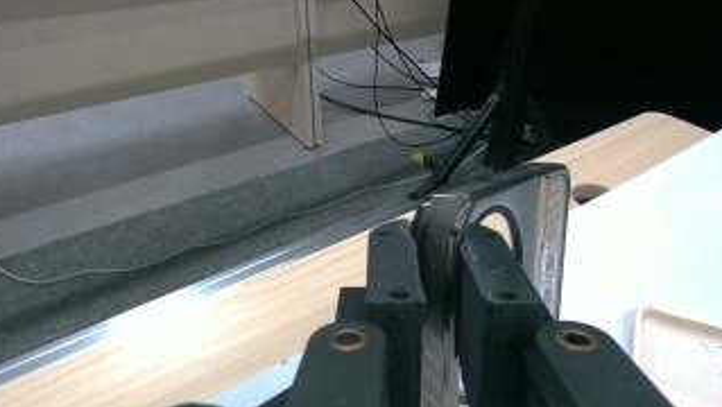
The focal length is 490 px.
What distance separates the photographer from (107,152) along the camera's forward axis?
183.3cm

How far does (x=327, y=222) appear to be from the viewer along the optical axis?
59.15 inches

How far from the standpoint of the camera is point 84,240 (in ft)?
4.746

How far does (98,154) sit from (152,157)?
0.656ft

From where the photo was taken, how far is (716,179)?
46.8cm

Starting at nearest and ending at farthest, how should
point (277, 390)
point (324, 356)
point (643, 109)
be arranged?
point (324, 356) < point (277, 390) < point (643, 109)

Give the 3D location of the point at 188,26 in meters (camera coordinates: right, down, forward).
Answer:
(-0.476, -0.493, 1.424)

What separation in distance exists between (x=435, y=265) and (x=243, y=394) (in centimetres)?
23.1

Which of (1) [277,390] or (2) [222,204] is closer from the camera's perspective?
(1) [277,390]

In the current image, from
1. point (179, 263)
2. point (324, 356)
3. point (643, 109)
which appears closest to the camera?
point (324, 356)

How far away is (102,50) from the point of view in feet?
4.413

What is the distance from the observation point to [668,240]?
1.301 ft

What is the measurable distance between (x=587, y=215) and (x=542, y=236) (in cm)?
32.7

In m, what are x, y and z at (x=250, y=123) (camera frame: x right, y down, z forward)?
(-0.437, -0.318, 2.011)

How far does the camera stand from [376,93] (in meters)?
2.190

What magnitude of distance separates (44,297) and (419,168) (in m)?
1.165

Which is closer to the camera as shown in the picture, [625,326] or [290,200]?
[625,326]

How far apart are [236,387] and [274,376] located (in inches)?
0.92

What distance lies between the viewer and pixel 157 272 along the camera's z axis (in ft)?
4.415

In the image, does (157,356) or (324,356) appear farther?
(157,356)

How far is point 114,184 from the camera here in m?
1.677

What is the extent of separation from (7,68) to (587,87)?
1479 millimetres

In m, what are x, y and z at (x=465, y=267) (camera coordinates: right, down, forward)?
(0.019, 0.012, 0.089)
